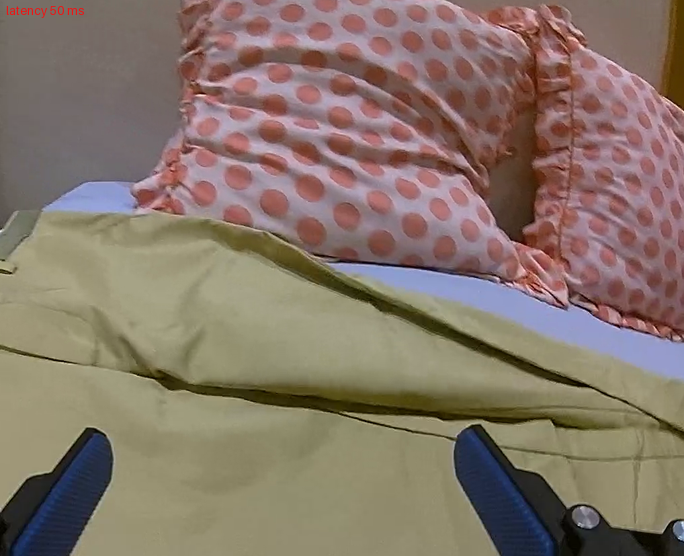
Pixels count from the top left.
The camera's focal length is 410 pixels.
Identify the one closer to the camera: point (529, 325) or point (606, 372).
Point (606, 372).

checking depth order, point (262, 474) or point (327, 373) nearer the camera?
Point (262, 474).

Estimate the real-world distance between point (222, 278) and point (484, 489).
26.4 centimetres.

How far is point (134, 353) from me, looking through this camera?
21.6 centimetres.

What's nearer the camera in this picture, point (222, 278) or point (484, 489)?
Point (484, 489).

